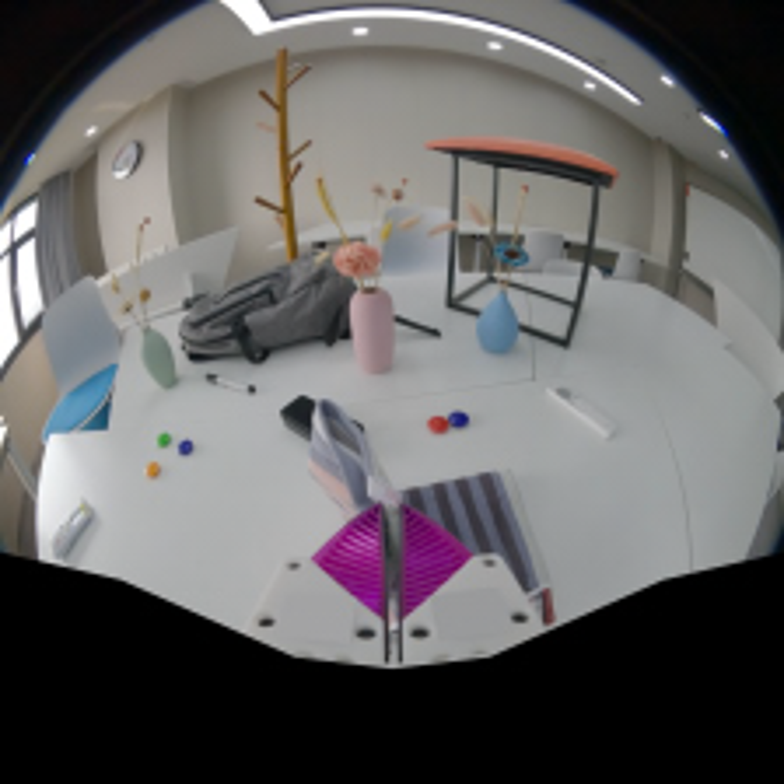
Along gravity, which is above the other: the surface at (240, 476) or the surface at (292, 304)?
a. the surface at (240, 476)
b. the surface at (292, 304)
b

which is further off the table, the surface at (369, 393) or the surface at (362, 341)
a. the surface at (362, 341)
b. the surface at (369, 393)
a

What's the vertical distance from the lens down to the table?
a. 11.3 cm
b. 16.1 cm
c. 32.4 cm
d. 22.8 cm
c

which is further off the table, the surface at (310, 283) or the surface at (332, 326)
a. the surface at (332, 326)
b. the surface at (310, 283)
b

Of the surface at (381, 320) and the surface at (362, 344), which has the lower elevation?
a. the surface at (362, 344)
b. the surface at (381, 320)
a

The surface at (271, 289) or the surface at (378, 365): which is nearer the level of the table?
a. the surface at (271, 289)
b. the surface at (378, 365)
b

